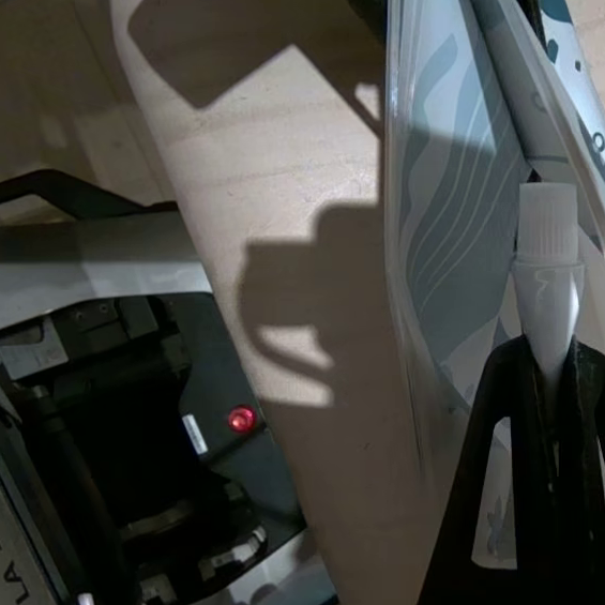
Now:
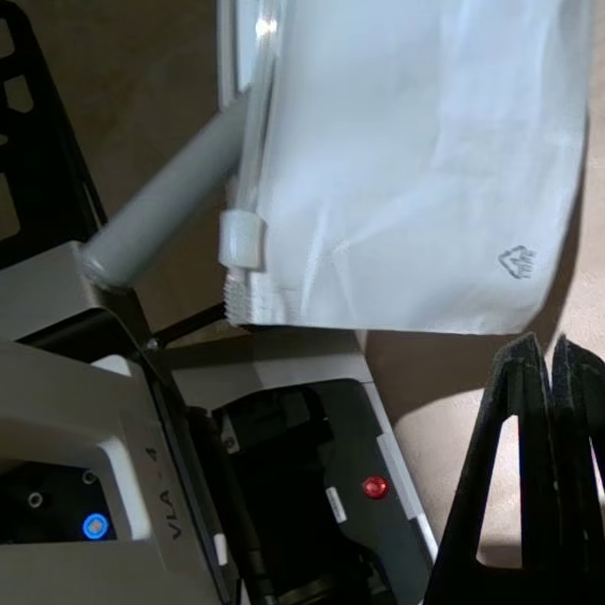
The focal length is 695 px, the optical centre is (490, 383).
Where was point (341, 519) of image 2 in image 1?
[201, 450]
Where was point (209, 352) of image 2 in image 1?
[20, 242]
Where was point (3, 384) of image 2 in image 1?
out of view
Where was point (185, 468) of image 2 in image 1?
[31, 515]
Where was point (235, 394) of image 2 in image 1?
[60, 301]
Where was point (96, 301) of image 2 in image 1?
out of view
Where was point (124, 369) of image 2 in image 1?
out of view
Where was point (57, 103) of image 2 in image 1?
out of view
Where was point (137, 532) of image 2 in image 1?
out of view
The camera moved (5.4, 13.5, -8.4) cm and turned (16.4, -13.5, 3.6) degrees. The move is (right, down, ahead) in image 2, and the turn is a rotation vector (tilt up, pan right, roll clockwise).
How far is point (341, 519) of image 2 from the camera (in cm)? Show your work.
Match in image 1: (201, 450)
Lens distortion: small
Without the rotation = (201, 450) rotated by (-16.4, 13.5, -3.6) degrees = (377, 665)
Disparity in y = 665 - 519 = 146 px
Pixels from centre = 665 - 383 = 282 px
Depth = (focal length * move down - pixels from centre * move ahead) / disparity = (695 * 13.5 - 282 * (-8.4)) / 146 = (9382.5 - (-2368.8)) / 146 = 11751.3 / 146 = 80.5 cm
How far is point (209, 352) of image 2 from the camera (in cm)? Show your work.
Match in image 1: (20, 242)
Lens distortion: small
Without the rotation = (20, 242) rotated by (-16.4, 13.5, -3.6) degrees = (232, 470)
Disparity in y = 470 - 352 = 118 px
Pixels from centre = 470 - 383 = 87 px
Depth = (focal length * move down - pixels from centre * move ahead) / disparity = (695 * 13.5 - 87 * (-8.4)) / 118 = (9382.5 - (-730.8)) / 118 = 10113.3 / 118 = 85.7 cm
